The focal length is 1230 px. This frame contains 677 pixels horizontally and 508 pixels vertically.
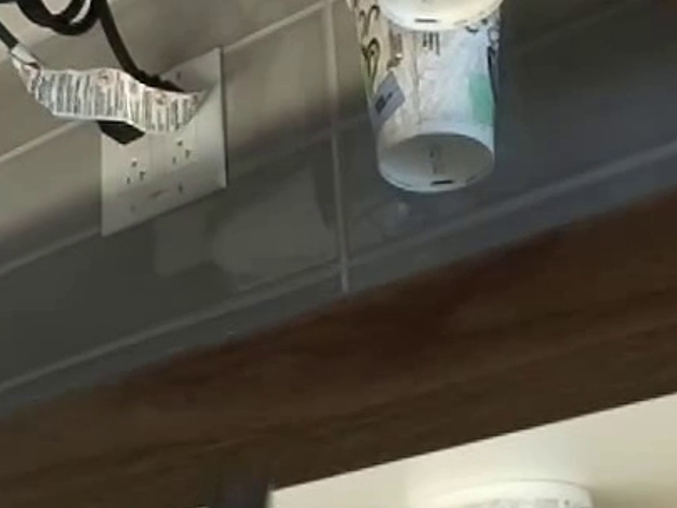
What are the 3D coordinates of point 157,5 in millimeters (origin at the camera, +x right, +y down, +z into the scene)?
(-143, -195, 1008)

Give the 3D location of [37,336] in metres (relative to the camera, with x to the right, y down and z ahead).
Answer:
(-0.236, 0.066, 0.967)

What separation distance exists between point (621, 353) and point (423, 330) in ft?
0.204

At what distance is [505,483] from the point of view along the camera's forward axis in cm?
37.0

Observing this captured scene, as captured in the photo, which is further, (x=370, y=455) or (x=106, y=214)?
(x=106, y=214)

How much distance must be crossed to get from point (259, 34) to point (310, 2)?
0.153 feet

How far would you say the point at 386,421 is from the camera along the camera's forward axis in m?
0.352

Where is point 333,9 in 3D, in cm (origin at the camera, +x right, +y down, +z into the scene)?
(-0.3, -17.2, 89.6)

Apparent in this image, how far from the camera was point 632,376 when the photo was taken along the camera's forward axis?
31.3cm

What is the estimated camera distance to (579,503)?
1.239 ft

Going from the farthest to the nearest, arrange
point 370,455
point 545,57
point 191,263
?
point 191,263 > point 545,57 > point 370,455

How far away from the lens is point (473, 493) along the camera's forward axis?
1.221ft

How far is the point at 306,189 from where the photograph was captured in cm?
85.8

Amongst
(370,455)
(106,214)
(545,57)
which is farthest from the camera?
(106,214)

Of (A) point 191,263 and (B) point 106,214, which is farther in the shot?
(B) point 106,214

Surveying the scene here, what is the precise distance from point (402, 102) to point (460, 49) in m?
0.037

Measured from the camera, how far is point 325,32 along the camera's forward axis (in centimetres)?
89.5

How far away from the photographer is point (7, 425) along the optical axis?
1.453 feet

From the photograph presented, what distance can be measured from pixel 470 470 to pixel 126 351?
58.0 cm

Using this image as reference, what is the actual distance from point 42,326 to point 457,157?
0.478 m

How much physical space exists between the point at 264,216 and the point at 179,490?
1.625 feet

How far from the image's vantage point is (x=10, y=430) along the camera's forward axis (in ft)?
1.447
